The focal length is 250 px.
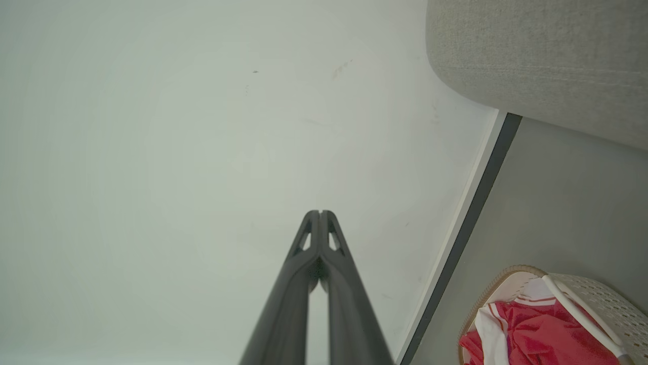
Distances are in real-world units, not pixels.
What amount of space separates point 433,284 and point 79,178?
0.99 meters

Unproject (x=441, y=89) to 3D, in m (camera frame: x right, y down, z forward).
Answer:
(0.253, -0.238, 0.516)

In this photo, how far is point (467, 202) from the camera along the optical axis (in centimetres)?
63.8

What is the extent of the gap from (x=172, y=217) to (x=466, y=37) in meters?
0.68

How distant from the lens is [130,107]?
0.49 metres

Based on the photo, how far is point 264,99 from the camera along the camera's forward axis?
50.7 cm

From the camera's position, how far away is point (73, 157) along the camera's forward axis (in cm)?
52.8

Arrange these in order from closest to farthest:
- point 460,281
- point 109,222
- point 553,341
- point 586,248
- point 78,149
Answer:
point 553,341 → point 586,248 → point 78,149 → point 109,222 → point 460,281

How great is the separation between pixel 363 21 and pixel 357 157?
0.26m

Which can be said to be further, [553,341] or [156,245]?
[156,245]

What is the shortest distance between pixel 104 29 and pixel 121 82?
0.304 feet

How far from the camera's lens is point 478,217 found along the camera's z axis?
67.0 centimetres

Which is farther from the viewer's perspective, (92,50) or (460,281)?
(460,281)

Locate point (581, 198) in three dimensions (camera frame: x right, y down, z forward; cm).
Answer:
(46.9, -0.6, 41.9)

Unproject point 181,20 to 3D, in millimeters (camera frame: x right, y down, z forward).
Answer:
(-254, -329, 434)

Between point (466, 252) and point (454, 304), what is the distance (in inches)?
6.76

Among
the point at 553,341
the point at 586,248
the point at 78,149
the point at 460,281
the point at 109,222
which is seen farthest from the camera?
the point at 460,281

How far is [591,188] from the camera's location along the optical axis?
40.4cm

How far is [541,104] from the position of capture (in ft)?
0.70

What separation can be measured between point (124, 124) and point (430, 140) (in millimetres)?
671

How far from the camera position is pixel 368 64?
0.49 meters

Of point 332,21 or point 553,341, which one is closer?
point 553,341

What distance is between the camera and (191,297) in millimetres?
752
